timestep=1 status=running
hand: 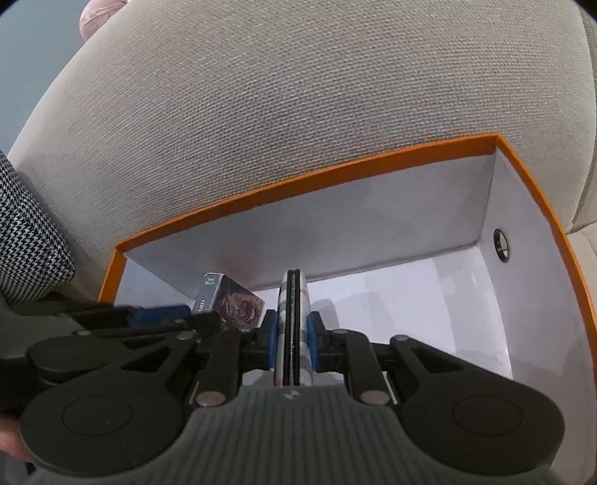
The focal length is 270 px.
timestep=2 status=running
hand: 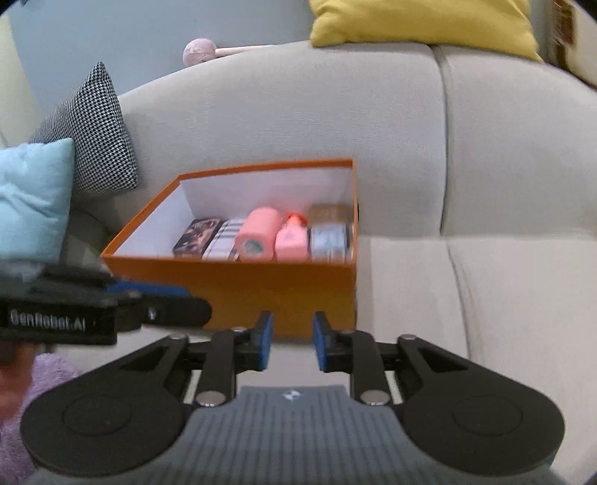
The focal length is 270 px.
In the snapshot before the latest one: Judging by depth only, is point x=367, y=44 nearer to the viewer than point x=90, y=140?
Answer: Yes
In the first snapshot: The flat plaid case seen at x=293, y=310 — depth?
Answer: 125 mm
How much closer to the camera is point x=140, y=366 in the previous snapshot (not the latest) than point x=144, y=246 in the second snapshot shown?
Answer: 296 mm
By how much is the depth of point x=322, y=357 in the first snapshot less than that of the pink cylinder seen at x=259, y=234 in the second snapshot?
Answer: 276 mm
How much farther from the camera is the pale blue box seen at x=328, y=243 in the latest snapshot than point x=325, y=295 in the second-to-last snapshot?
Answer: 135 mm
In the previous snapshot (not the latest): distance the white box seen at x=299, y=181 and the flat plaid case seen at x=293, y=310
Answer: 64 mm
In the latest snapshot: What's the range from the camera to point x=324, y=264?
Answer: 216 mm
